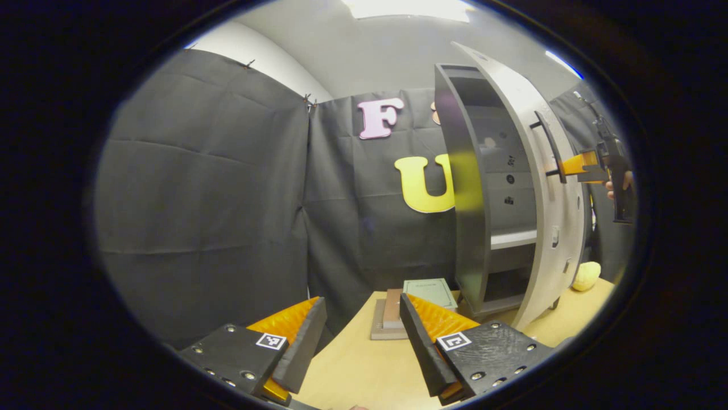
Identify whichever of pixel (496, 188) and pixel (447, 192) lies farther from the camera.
Of pixel (496, 188) and pixel (447, 192), the camera is farther from pixel (447, 192).
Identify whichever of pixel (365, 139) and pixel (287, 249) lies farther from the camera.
Of pixel (365, 139) and pixel (287, 249), the camera is farther from pixel (365, 139).
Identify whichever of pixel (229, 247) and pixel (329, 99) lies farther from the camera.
Of pixel (229, 247) and pixel (329, 99), the camera is farther from pixel (329, 99).
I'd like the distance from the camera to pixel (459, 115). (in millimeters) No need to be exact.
In this image, the depth of pixel (459, 115) is roughly 416 millimetres.
